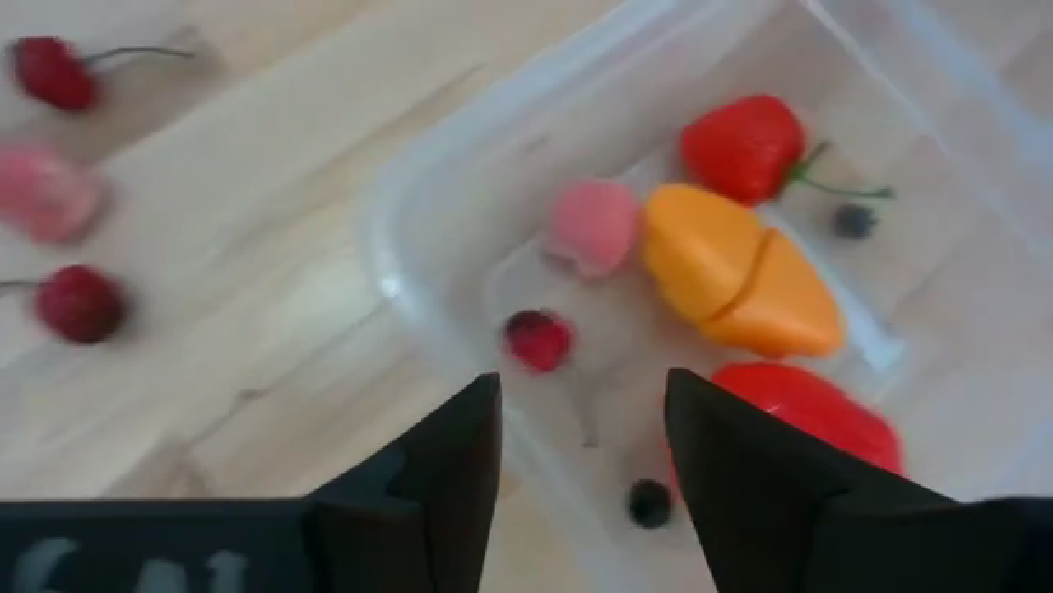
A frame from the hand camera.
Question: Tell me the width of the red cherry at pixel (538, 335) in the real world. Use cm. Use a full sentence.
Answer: A grasp on the red cherry at pixel (538, 335) requires a jaw opening of about 2.2 cm.

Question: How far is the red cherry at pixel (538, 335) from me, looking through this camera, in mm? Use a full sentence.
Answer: The camera is separated from the red cherry at pixel (538, 335) by 173 mm.

